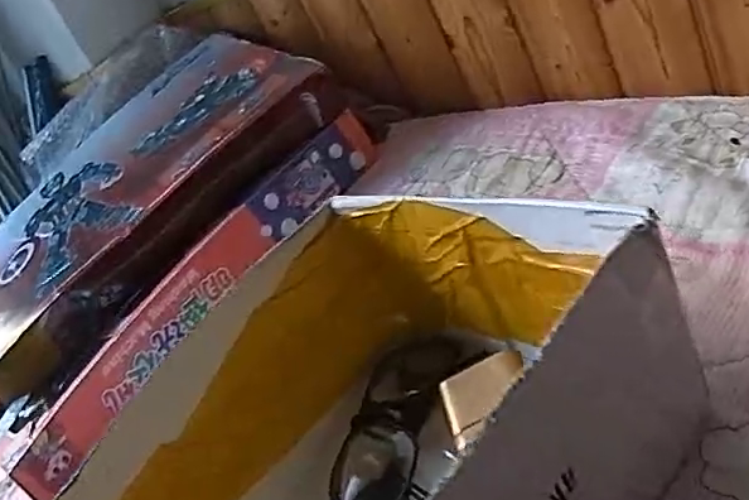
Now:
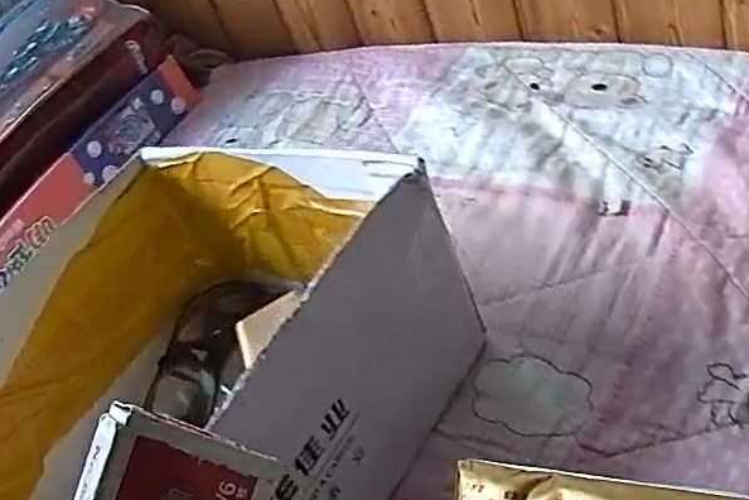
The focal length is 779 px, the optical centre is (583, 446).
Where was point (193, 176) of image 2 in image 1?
[389, 226]
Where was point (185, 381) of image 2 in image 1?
[380, 443]
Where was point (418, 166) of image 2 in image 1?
[648, 217]
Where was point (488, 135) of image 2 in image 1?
[694, 192]
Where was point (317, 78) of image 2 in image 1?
[503, 134]
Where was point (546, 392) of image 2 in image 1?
out of view
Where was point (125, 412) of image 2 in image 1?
moved
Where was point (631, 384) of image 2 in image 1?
out of view
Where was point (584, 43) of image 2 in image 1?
out of view
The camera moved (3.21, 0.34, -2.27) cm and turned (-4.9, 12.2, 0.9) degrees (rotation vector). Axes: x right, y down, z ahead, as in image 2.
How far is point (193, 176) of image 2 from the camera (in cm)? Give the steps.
In image 1: (389, 226)
Lens distortion: too large to triangulate
Depth by eye: about 38.7 cm
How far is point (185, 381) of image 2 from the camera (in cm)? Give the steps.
In image 1: (380, 443)
Lens distortion: too large to triangulate
Depth by eye: about 42.1 cm
